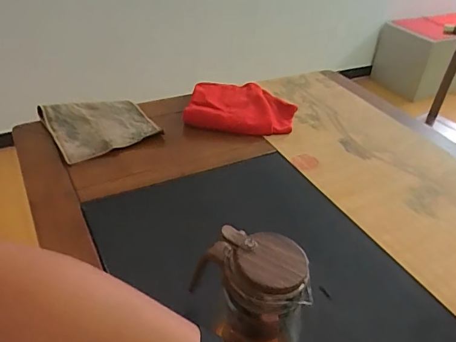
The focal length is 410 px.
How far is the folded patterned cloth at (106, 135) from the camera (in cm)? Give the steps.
Edges: (38, 106), (162, 130)
Real span: about 24.2 cm
Span in pixels = sqrt((162 - 38)^2 + (130 - 106)^2) = 126 px
Depth = focal length * real span / span in pixels = 410 * 24.2 / 126 = 78.7 cm
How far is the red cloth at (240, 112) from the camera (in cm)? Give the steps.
Edges: (189, 99), (295, 114)
Real span: about 22.8 cm
Span in pixels = sqrt((295 - 189)^2 + (114 - 99)^2) = 107 px
Depth = focal length * real span / span in pixels = 410 * 22.8 / 107 = 87.4 cm
